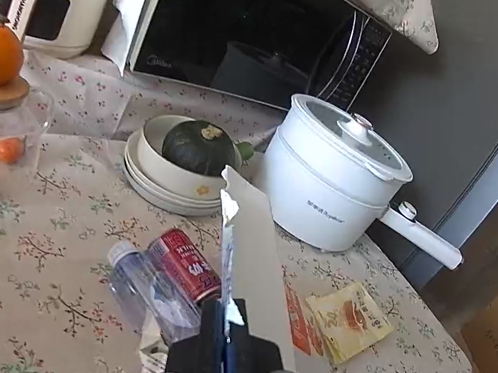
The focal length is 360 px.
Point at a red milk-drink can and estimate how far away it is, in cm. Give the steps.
Location: (174, 253)
Opposite edges: (172, 279), (202, 255)
Size in pixels = √((202 - 172)² + (279 - 255)²) = 38 px
Real size ≈ 4.0 cm
Depth = focal length × real size / size in pixels = 360 × 4.0 / 38 = 37.9 cm
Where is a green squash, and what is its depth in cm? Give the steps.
Location: (197, 146)
Opposite edges: (168, 131), (236, 165)
Size in pixels = √((236 - 168)² + (165 - 131)²) = 76 px
Real size ≈ 10.2 cm
Depth = focal length × real size / size in pixels = 360 × 10.2 / 76 = 48.3 cm
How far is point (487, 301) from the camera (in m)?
1.106
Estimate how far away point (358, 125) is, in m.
0.532
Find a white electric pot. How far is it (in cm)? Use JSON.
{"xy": [328, 176], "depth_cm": 49.2}
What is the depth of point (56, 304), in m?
0.315
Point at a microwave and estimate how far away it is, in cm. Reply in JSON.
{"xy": [233, 19], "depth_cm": 49.5}
